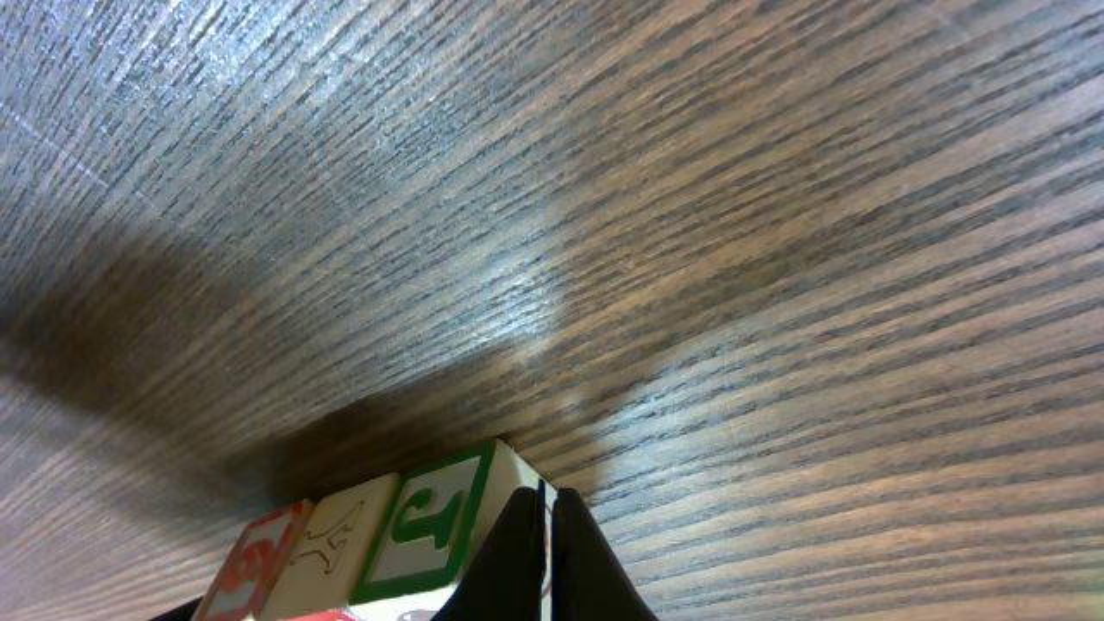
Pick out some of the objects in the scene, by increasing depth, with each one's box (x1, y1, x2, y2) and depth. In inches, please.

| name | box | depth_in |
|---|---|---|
| green and white box | [350, 440, 540, 621] | 4.0 |
| beige box | [257, 474, 400, 621] | 4.3 |

